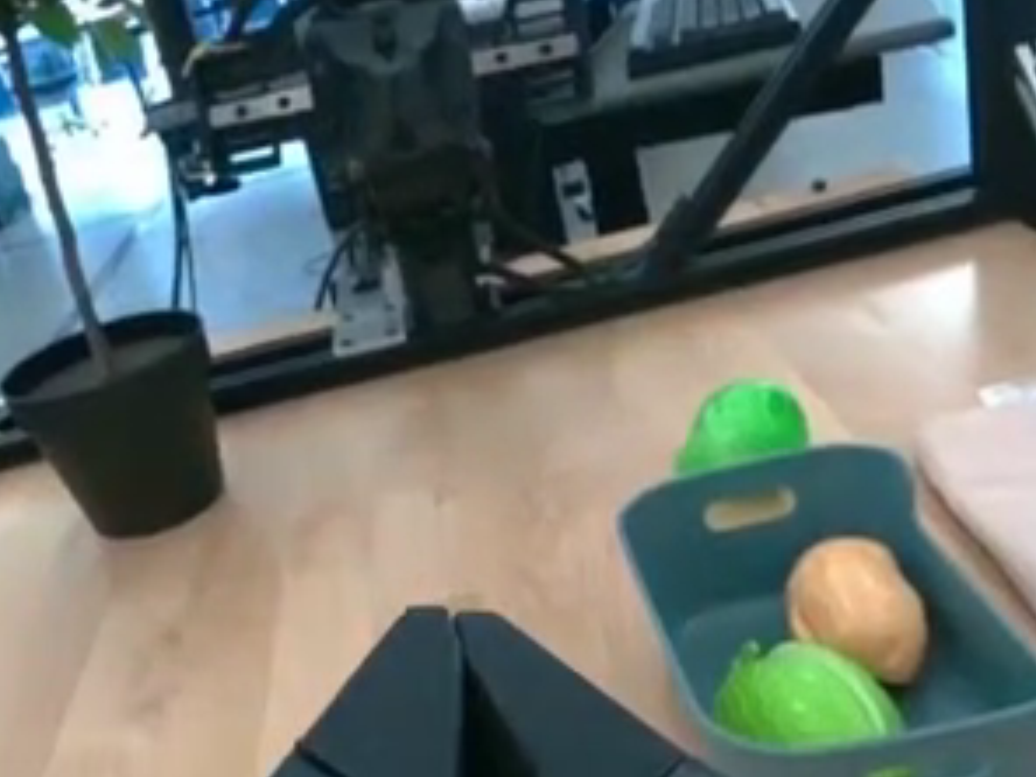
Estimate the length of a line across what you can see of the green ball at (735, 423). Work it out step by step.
Actual size ≈ 4.8 cm
Opposite edges: (690, 434), (799, 408)
Size in pixels = √((799 - 690)² + (434 - 408)²) = 112 px
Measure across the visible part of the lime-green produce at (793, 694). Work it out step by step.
Actual size ≈ 4.9 cm
Opposite edges: (719, 694), (887, 694)
Size in pixels = 887 - 719 = 168 px
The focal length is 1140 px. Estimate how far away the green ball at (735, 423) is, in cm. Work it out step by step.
Depth = focal length · actual size / size in pixels = 1140 · 4.8 / 112 = 48.9 cm
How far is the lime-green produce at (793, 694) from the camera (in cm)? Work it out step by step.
Depth = focal length · actual size / size in pixels = 1140 · 4.9 / 168 = 33.2 cm
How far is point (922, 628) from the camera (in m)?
0.377
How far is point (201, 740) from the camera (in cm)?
46.5
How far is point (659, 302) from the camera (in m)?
0.756
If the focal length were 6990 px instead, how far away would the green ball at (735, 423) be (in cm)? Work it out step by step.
Depth = focal length · actual size / size in pixels = 6990 · 4.8 / 112 = 299.6 cm
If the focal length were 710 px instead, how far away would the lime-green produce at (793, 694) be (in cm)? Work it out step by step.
Depth = focal length · actual size / size in pixels = 710 · 4.9 / 168 = 20.7 cm
